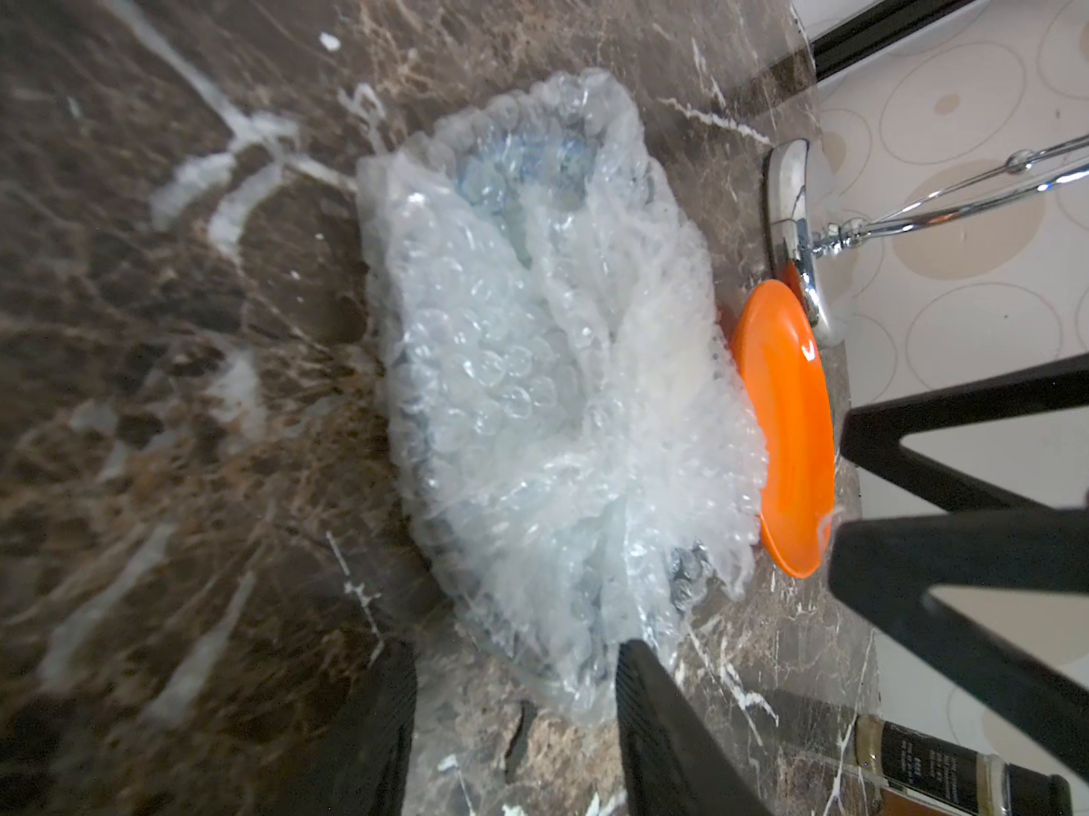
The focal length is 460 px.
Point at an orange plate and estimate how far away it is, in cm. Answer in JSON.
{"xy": [773, 347], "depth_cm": 26.7}
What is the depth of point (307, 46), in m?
0.099
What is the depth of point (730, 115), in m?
0.281
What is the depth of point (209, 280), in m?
0.082
